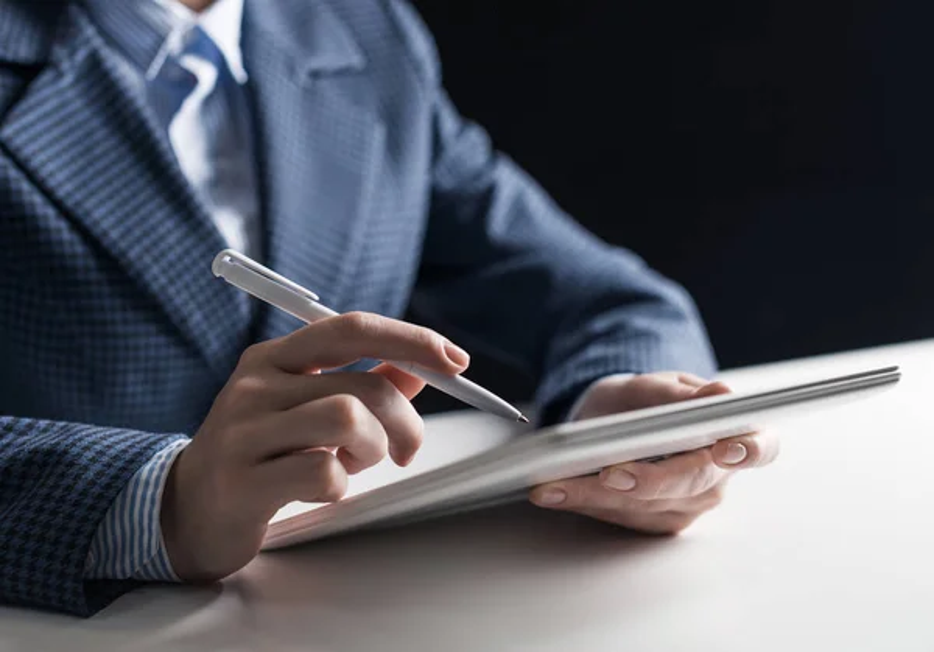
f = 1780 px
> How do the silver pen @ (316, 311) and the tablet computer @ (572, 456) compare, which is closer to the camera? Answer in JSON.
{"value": "tablet computer"}
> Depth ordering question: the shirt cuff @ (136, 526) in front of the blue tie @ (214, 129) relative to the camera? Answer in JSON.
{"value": true}
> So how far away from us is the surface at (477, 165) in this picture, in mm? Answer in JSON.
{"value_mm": 1149}
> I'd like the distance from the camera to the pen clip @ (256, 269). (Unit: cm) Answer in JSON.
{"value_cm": 71.4}
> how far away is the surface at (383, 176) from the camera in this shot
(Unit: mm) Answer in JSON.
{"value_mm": 1049}
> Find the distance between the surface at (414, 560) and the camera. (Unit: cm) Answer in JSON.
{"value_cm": 73.8}
